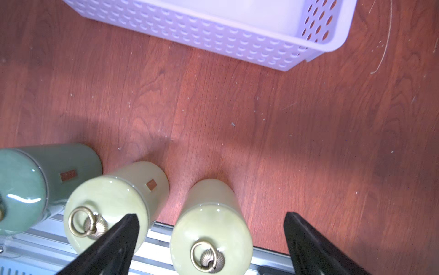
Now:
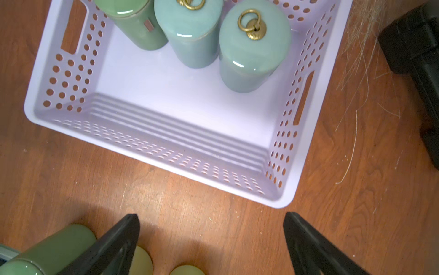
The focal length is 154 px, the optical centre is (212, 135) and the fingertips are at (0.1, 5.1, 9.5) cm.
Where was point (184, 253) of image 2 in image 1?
[204, 166]
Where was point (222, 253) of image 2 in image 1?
[248, 161]
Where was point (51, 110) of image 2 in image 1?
out of view
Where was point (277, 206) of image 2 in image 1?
[327, 49]
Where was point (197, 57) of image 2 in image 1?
out of view
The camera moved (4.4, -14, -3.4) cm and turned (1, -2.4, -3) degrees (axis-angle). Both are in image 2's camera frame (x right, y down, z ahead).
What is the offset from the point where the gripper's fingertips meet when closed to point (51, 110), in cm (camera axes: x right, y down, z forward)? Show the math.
In image 1: out of view, so can't triangulate
Depth ≈ 20.6 cm
Right of the camera ≈ -21.6 cm
Down from the camera ≈ -3.1 cm
Offset = (right, down, depth) - fingertips = (-21.6, -3.1, 20.6) - (0.1, 5.1, 9.5) = (-21.7, -8.2, 11.1) cm
Would the fingertips close on that exact spot? no
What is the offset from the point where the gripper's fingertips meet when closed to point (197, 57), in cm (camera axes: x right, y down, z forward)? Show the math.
In image 1: out of view, so can't triangulate
Depth ≈ 22.0 cm
Right of the camera ≈ -2.1 cm
Down from the camera ≈ -10.3 cm
Offset = (right, down, depth) - fingertips = (-2.1, -10.3, 22.0) - (0.1, 5.1, 9.5) = (-2.2, -15.4, 12.5) cm
Would the fingertips close on that exact spot? no
